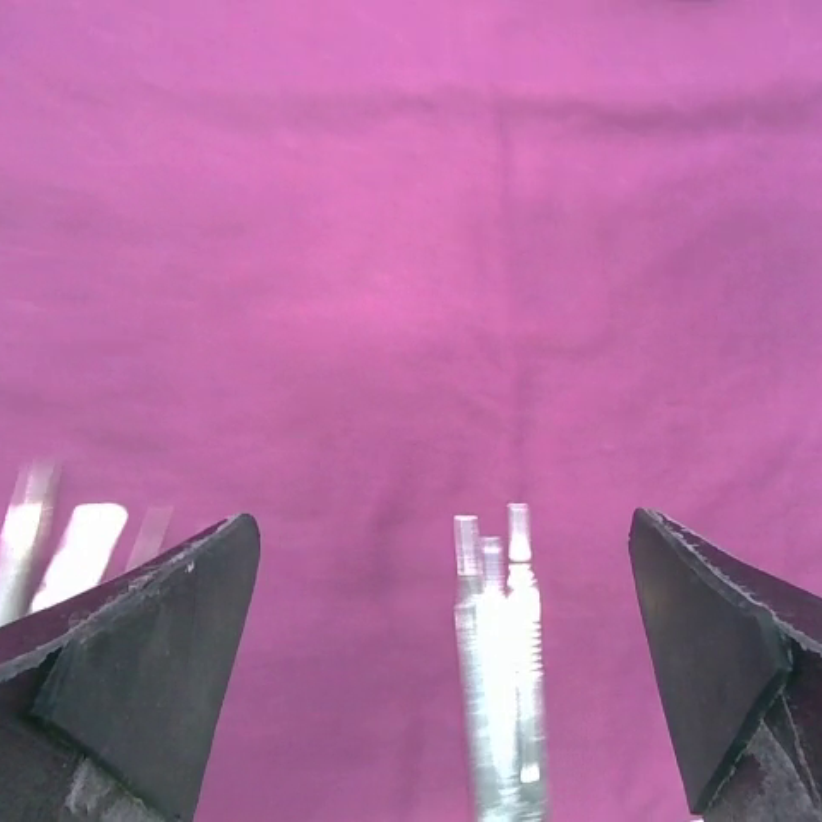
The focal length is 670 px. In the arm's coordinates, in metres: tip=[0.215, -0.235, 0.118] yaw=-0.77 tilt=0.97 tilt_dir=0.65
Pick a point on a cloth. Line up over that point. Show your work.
Cloth: pixel (355, 274)
Where the gripper would land: (393, 511)
Gap right in the image ≈ -0.016 m
Gap up in the image ≈ 0.089 m
Image right, in the arm's axes = (cos(yaw), sin(yaw)) = (cos(-0.77), sin(-0.77)) = (0.718, -0.696)
Image up, in the arm's axes = (-sin(yaw), cos(yaw)) = (0.696, 0.718)
Move = gap right × image right + gap up × image up = -0.016 × (0.718, -0.696) + 0.089 × (0.696, 0.718) = (0.050, 0.075) m
New position = tip + move = (0.215, -0.235) + (0.050, 0.075) = (0.265, -0.160) m
Length of the move = √(0.050² + 0.075²) = 0.090 m
Lined up before the move (within 0.02 m)? 0.090 ≥ 0.02, so no
